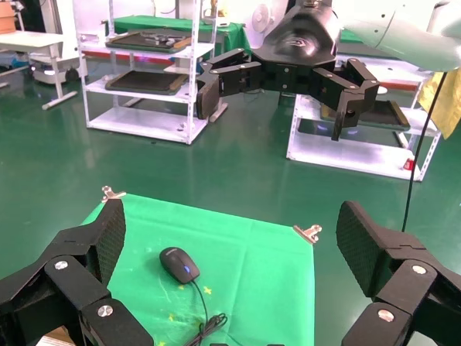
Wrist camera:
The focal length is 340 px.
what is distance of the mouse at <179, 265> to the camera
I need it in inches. 27.2 in.
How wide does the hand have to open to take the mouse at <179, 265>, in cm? 5.3 cm.
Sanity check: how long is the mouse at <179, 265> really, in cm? 8.8 cm.
